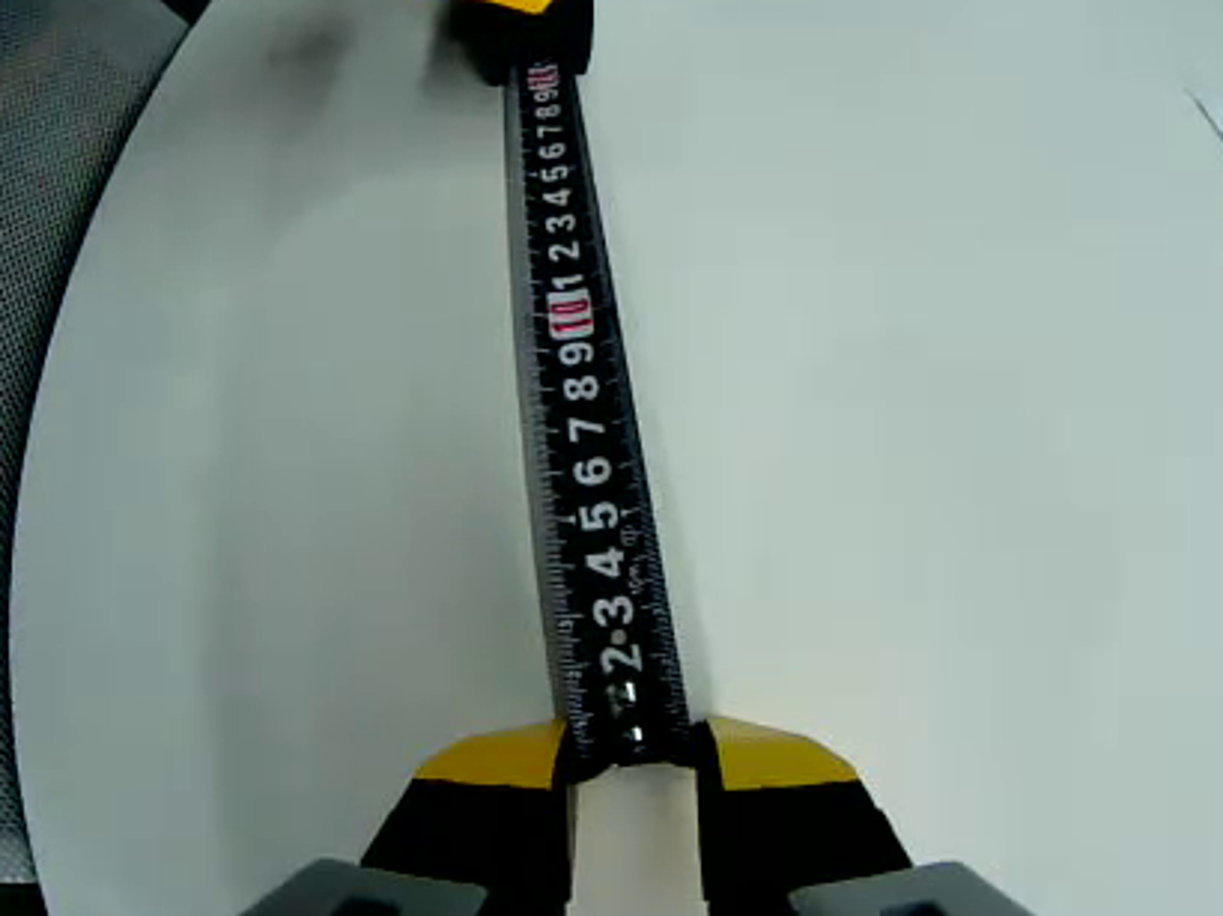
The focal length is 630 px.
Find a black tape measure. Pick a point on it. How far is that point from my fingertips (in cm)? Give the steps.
Where the fingertips would meet: pixel (636, 714), depth ≈ 12.5 cm
Black tape measure: pixel (598, 544), depth ≈ 12.9 cm
Forward = object depth - fingertip depth = 12.9 - 12.5 = 0.4 cm
Right of the fingertips ≈ -0.8 cm
Down from the fingertips ≈ -3.7 cm
Straight-line distance = √(forward² + right² + down²) = √(0.4² + (-0.8)² + (-3.7)²) = 3.8 cm
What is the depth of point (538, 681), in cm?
13.2
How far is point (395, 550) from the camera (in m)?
0.14
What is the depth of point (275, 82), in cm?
22.0
